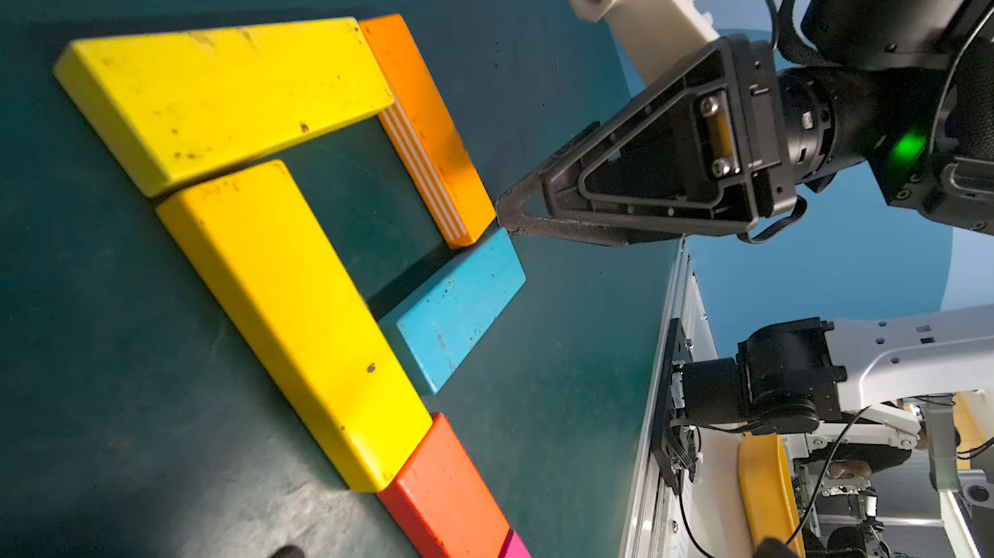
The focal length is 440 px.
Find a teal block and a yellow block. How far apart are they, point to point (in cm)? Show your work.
Teal block: pixel (434, 327), depth ≈ 16.1 cm
Yellow block: pixel (244, 228), depth ≈ 10.9 cm
Difference in the image plane ≈ 4.4 cm
Depth difference = 16.1 - 10.9 = 5.2 cm
Distance = √(difference in the image plane² + depth difference²) = √(4.4² + 5.2²) = 6.8 cm
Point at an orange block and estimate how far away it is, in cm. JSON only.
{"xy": [439, 501], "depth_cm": 15.0}
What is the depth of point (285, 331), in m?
0.114
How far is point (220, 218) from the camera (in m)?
0.104
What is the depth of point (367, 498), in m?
0.141
